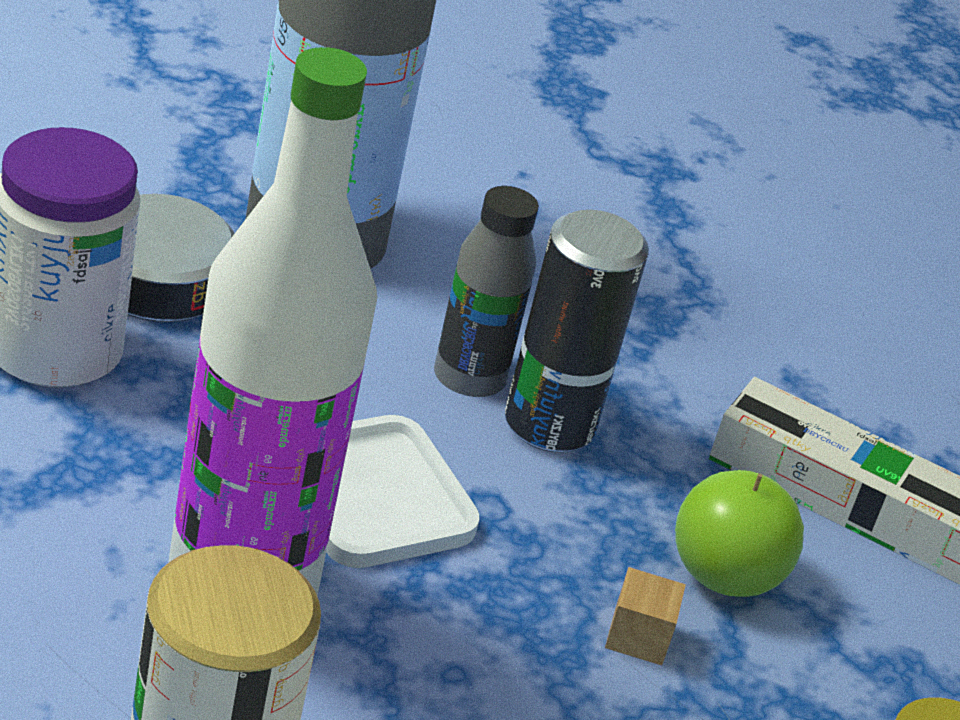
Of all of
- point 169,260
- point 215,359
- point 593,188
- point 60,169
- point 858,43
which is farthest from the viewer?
point 858,43

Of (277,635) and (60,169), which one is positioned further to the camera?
(60,169)

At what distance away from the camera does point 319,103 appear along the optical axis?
90.4 centimetres

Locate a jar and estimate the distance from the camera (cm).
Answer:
(65,255), 111.9 cm

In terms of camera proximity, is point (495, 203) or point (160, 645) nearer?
point (160, 645)

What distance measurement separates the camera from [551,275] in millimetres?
1154

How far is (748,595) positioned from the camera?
1135mm

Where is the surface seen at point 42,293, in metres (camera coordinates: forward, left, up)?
(1.134, 0.227, 0.035)

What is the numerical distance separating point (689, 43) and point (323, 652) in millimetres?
710

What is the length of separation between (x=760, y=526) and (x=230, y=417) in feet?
0.959

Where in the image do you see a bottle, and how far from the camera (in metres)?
(283, 343), 0.952 metres

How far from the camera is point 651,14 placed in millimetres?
1643

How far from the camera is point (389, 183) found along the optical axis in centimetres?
128.4

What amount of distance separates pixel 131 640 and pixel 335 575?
115 millimetres

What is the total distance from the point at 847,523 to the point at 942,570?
0.188 ft

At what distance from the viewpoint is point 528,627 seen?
1.105 meters

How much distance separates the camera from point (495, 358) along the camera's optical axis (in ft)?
4.027

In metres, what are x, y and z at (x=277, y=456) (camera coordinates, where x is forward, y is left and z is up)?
(0.992, 0.092, -0.044)

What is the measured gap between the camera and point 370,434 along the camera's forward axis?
1.194 metres
